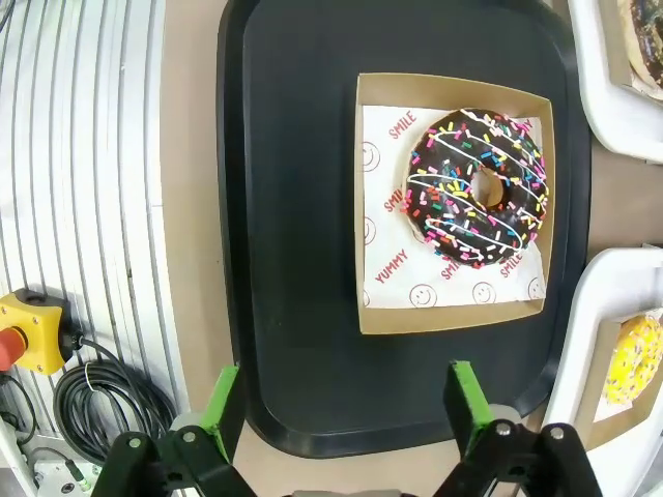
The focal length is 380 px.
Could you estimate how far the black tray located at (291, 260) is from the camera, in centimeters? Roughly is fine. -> 22cm
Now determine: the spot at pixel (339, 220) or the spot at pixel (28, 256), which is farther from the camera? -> The spot at pixel (28, 256)
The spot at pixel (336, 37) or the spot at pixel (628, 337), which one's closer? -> The spot at pixel (336, 37)
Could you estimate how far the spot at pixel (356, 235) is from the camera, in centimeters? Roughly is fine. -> 21cm
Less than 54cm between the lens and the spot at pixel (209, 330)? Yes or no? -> Yes
